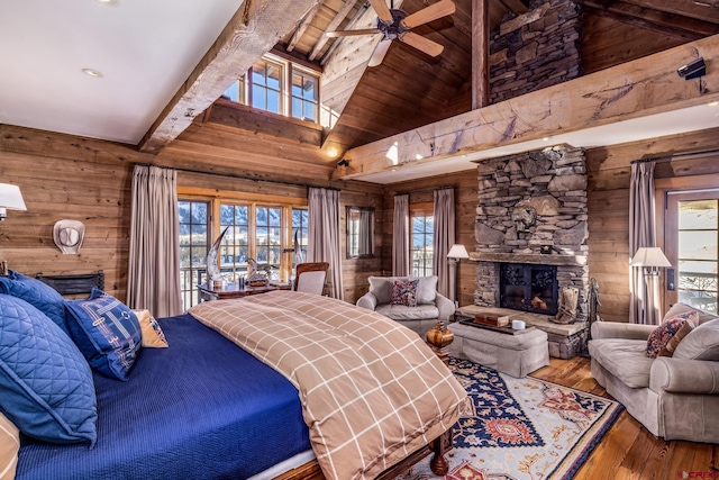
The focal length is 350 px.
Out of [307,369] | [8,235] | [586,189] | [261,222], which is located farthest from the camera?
[261,222]

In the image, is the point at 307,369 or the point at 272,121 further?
the point at 272,121

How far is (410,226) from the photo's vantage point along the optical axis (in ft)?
21.8

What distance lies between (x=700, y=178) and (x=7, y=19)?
5.86 metres

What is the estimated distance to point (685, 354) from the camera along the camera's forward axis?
8.01ft

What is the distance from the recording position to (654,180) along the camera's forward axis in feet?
13.1

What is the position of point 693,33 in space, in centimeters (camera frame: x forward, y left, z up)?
(367, -349, 216)

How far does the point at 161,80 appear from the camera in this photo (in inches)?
105

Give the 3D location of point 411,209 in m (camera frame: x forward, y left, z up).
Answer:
(6.57, -0.98, 0.57)

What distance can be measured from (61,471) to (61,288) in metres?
3.78

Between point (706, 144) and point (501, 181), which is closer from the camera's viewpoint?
point (706, 144)

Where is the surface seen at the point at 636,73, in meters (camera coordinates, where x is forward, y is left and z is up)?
(2.65, -2.09, 1.25)

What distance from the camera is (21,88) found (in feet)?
9.15

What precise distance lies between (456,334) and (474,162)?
2.69 m

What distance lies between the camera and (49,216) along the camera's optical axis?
12.6 ft

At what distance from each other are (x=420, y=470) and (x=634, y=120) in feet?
11.8

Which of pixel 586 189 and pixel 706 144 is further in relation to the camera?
pixel 586 189

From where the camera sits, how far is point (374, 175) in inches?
239

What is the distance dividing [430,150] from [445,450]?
308 cm

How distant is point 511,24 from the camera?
5.08 metres

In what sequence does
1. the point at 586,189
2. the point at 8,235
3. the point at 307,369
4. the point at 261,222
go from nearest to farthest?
1. the point at 307,369
2. the point at 8,235
3. the point at 586,189
4. the point at 261,222

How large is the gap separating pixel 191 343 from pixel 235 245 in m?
3.37

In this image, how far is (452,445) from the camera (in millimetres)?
2107
